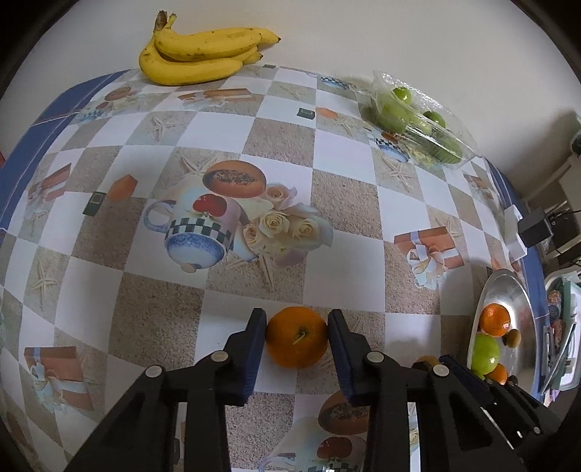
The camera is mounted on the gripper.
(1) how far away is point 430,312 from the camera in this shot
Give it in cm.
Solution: 16.7 centimetres
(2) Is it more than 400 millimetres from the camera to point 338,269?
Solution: no
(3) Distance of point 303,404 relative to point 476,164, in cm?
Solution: 50.9 centimetres
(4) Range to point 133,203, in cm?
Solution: 14.3 centimetres
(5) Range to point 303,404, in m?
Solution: 0.122 metres
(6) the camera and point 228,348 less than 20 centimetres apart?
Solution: yes
